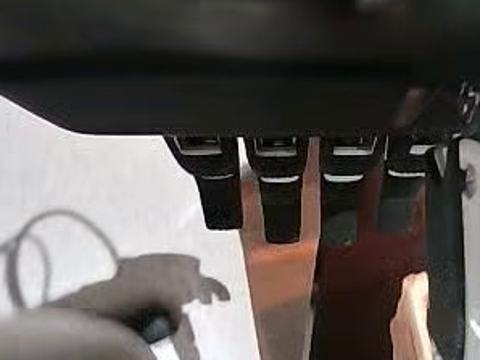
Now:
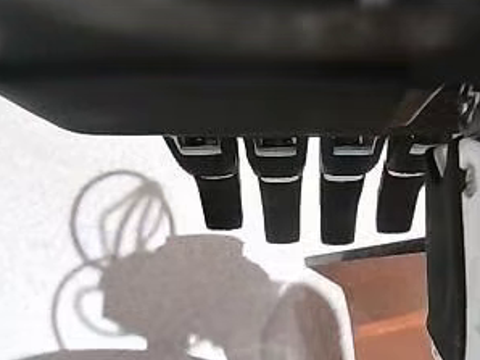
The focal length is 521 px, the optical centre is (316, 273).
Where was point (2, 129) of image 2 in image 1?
out of view
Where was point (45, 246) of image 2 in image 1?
out of view
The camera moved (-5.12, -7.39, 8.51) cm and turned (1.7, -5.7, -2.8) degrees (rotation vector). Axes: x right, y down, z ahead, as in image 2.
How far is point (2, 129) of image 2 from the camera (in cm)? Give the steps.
Match in image 1: out of view, so can't triangulate
Depth by eye: about 49.5 cm
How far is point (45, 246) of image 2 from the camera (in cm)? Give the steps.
Match in image 1: out of view, so can't triangulate
Depth by eye: about 48.9 cm
